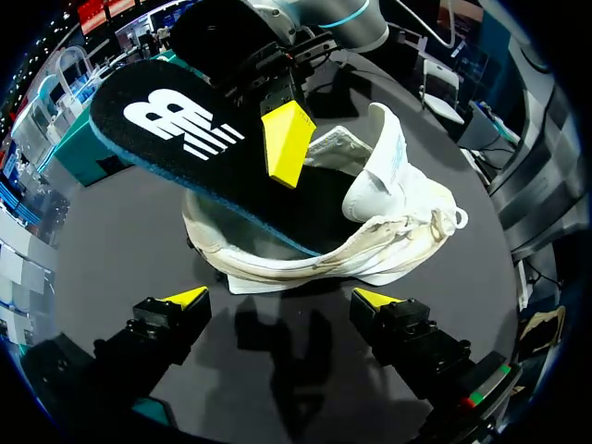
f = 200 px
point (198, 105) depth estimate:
6.5 centimetres
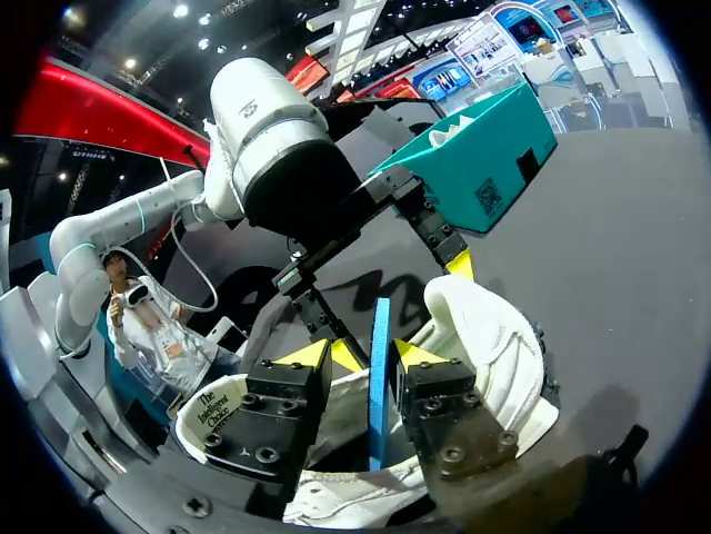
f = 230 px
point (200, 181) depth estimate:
50.7 centimetres
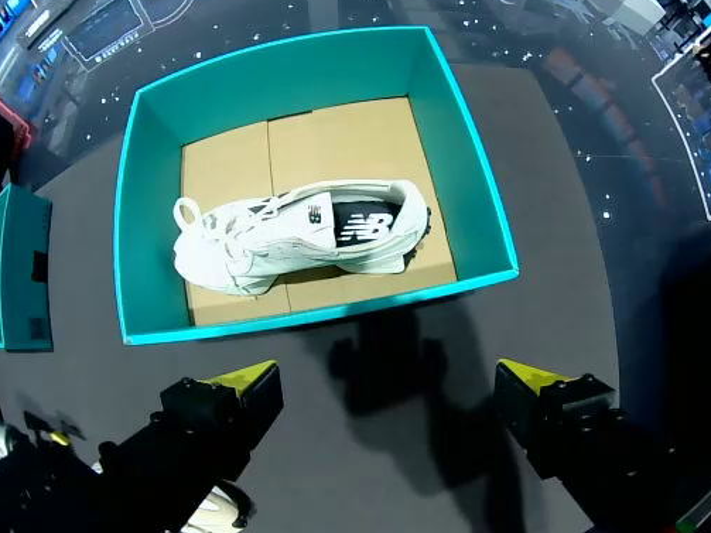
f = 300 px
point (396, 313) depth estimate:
36.0 centimetres
